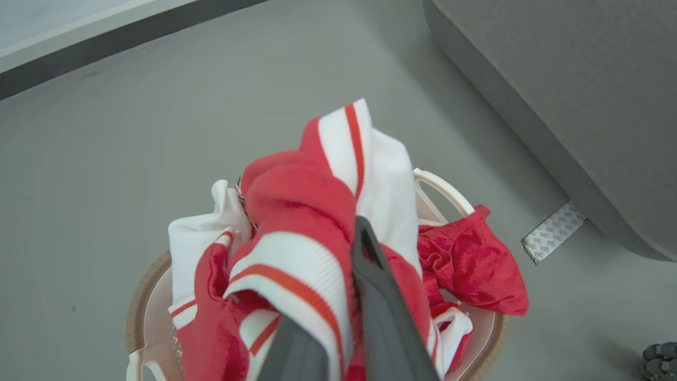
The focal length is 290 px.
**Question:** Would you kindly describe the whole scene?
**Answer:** A round, light-coloured basket with handles sits on a plain grey surface, heaped with red and white fabric. Dark gripper fingers reach in from the bottom edge, over the fabric. A large grey object with a rounded corner is at the upper right, and a small patterned strip sticks out near it.

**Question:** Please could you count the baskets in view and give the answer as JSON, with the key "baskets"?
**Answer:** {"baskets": 1}

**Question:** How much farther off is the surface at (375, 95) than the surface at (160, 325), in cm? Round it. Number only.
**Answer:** 24

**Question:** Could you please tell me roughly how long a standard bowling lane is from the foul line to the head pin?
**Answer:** About 18 metres (60 feet).

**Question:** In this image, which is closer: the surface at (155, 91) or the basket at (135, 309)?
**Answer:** basket at (135, 309)

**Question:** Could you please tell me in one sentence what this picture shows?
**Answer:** A dark gripper is over a light-coloured basket filled with red and white clothing or fabric, some of it with striped trim.

